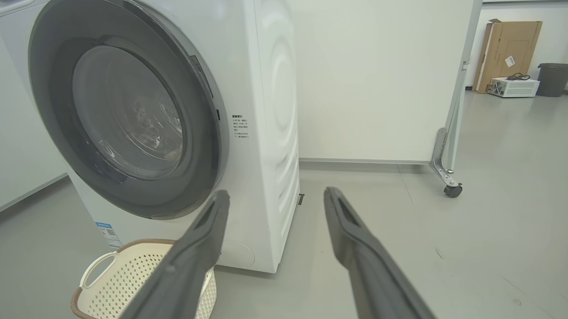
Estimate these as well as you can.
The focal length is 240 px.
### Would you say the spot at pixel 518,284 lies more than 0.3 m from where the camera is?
yes

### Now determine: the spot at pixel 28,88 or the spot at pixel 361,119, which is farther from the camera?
spot at pixel 361,119

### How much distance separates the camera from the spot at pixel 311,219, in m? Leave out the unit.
0.907

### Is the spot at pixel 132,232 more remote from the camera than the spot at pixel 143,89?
yes

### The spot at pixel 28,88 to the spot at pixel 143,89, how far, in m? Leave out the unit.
0.306

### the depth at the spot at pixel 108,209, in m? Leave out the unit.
0.689

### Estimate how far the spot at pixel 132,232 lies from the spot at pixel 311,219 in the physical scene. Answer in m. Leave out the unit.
0.599

